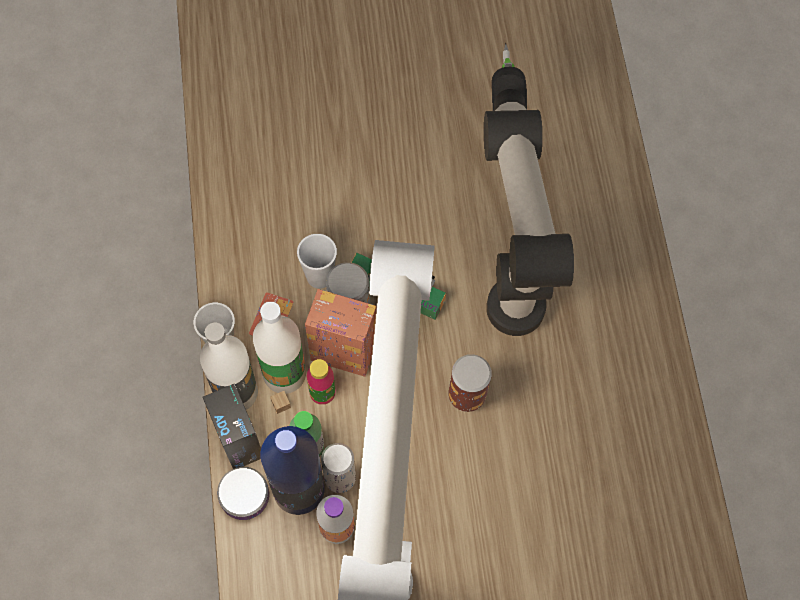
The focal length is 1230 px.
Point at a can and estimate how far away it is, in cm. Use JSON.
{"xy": [243, 493], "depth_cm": 204.6}
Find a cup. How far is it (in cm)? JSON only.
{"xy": [317, 257], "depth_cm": 221.2}
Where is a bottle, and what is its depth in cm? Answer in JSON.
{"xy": [321, 382], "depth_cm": 204.6}
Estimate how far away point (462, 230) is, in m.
2.27
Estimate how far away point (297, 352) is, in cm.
200.7
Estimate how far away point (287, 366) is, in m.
2.02
